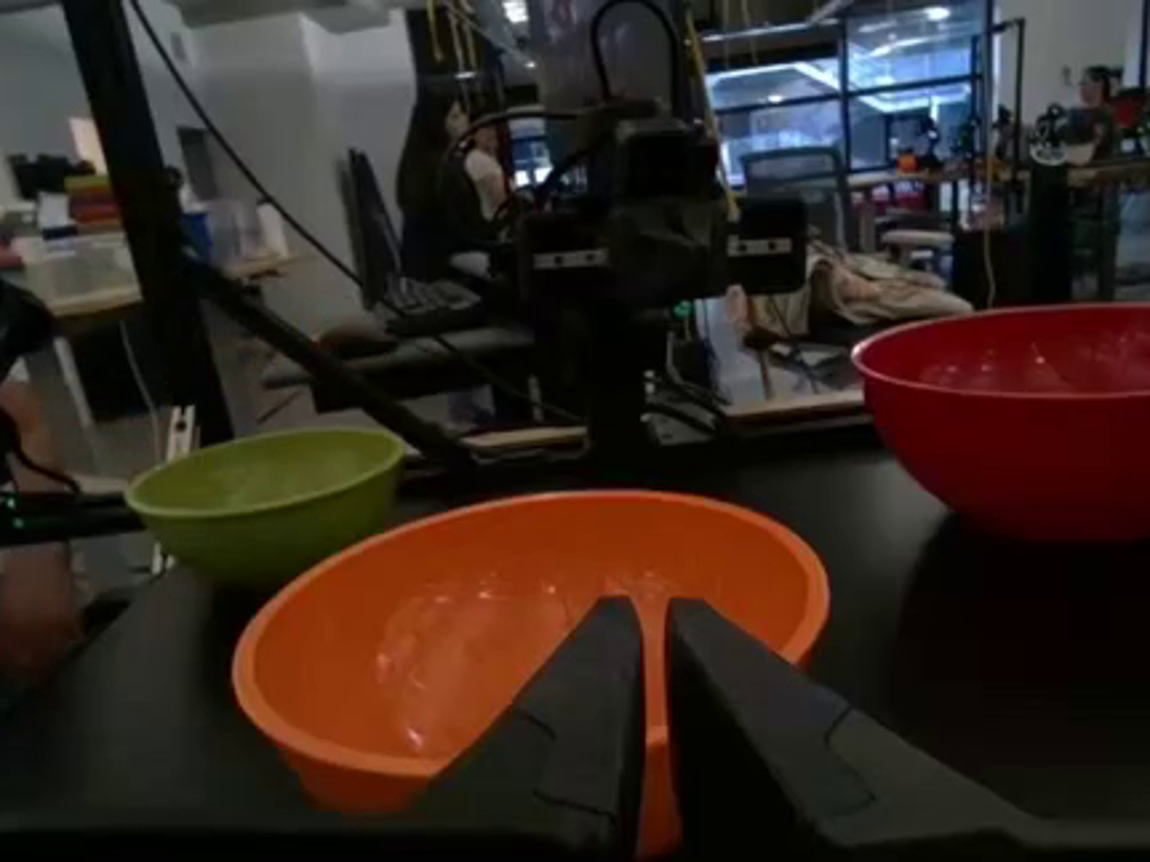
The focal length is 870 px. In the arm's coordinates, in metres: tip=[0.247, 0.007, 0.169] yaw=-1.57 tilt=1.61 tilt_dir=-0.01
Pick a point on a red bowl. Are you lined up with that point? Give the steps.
Red bowl: at (1079, 417)
Where the gripper would land, going straight down: below the picture
Error right in the picture ≈ 0.237 m
Error up in the picture ≈ 0.316 m
Picture right, in the arm's axes = (cos(yaw), sin(yaw)) = (cos(-1.57), sin(-1.57)) = (0.001, -1.000)
Picture up, in the arm's axes = (-sin(yaw), cos(yaw)) = (1.000, 0.001)
Move = error right × picture right + error up × picture up = 0.237 × (0.001, -1.000) + 0.316 × (1.000, 0.001) = (0.316, -0.237) m
Goal = tip + move = (0.247, 0.007) + (0.316, -0.237) = (0.563, -0.230) m
Distance to move = √(0.316² + (-0.237)²) = 0.395 m
Lined up (within 0.02 m)? 0.395 ≥ 0.02, so no
